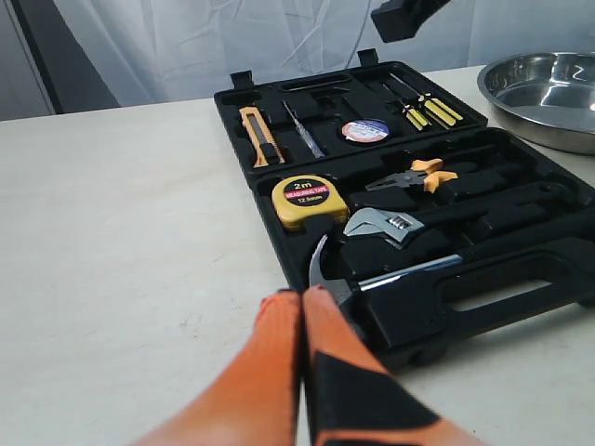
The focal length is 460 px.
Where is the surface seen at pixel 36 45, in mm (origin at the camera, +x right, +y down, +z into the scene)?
(-454, -276, 810)

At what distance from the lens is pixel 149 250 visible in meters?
0.415

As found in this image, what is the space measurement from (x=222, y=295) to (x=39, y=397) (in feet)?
0.449

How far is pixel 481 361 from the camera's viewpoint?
11.96 inches

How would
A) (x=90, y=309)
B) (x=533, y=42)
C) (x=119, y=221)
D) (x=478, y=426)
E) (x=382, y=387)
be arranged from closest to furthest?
1. (x=382, y=387)
2. (x=478, y=426)
3. (x=90, y=309)
4. (x=119, y=221)
5. (x=533, y=42)

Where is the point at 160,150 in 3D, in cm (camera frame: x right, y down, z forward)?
(-17.0, -6.6, 57.7)

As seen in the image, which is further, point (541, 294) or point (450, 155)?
point (450, 155)

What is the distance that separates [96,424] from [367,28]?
0.697 m

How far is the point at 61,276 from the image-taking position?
0.392 m

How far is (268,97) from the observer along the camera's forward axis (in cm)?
61.9

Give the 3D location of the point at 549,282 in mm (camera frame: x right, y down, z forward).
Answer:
(188, 59, 341)

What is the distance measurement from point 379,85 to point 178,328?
0.451 m

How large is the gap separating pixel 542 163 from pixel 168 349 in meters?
0.369

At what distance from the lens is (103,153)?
57.3 centimetres

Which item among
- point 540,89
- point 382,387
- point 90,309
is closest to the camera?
point 382,387

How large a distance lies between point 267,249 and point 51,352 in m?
0.181

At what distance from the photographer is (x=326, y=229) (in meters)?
0.374

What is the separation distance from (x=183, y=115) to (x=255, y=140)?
0.190m

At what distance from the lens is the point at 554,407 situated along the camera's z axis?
0.278 metres

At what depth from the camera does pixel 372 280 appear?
1.030 feet

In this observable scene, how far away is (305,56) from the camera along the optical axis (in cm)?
79.1

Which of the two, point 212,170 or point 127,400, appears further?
point 212,170

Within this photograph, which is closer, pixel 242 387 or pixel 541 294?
pixel 242 387
